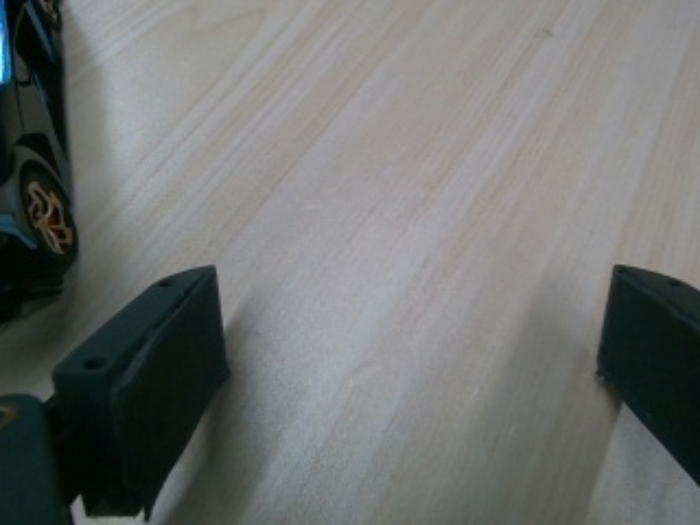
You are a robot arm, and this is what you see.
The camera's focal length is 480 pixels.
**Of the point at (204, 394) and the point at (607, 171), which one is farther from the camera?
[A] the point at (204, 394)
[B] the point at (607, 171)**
B

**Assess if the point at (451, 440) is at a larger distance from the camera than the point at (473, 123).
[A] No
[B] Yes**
A

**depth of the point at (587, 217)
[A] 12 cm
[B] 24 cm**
A

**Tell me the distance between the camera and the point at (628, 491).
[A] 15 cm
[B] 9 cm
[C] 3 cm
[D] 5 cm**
B

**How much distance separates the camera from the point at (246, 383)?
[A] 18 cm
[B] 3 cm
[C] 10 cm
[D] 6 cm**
C

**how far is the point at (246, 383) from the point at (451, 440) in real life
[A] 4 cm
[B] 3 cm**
A

